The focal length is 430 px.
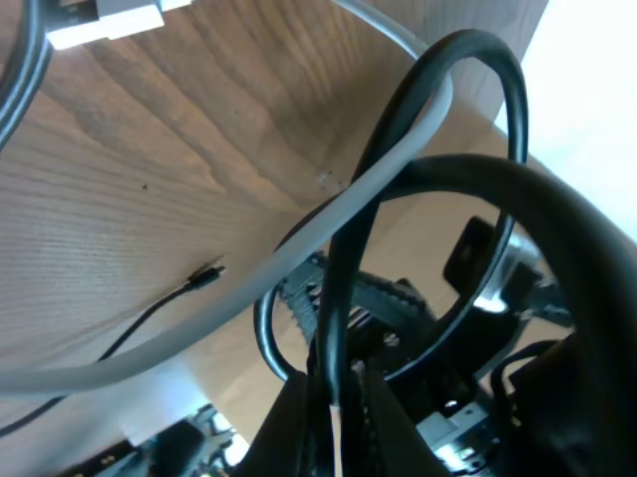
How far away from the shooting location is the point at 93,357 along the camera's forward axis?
0.983 feet

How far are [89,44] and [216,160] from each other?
10.0 cm

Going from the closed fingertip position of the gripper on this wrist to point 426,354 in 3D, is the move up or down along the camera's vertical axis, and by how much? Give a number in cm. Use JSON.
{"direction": "down", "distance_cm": 2.2}

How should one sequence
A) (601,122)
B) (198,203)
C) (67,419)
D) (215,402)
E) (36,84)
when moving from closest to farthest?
(36,84)
(198,203)
(67,419)
(601,122)
(215,402)

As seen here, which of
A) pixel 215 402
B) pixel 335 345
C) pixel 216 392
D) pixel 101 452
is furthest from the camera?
pixel 215 402

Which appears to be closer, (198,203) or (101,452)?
(198,203)

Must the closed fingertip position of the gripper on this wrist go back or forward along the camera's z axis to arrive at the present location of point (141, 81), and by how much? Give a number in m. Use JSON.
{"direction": "forward", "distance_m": 0.057}

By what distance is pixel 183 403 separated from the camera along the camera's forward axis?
0.69 meters

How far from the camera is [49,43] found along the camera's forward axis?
0.391 ft

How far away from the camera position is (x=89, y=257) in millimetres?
210

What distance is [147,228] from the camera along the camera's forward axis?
0.23 metres

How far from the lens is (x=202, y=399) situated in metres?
0.80

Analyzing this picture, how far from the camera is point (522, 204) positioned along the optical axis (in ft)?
0.20

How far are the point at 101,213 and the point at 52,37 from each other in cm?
8.8

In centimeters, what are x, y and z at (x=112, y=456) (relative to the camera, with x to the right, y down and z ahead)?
(-26.1, 27.6, 55.0)

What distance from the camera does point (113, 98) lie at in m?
0.15

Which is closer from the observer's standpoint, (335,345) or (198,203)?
(335,345)

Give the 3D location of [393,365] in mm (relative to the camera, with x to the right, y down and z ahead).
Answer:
(36, 61, 206)

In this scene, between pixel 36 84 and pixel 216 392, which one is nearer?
pixel 36 84

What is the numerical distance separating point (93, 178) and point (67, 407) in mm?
248

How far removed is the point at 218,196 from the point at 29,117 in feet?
0.42

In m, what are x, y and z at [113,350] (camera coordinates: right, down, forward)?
(-0.145, 0.079, 0.309)

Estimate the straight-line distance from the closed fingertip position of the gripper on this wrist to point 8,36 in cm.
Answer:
11.9

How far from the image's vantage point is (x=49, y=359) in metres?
0.26

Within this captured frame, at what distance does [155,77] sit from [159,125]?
0.078ft

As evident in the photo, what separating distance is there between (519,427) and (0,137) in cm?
26.6

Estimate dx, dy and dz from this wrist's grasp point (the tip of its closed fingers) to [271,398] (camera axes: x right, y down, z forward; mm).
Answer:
(-101, 304, 817)
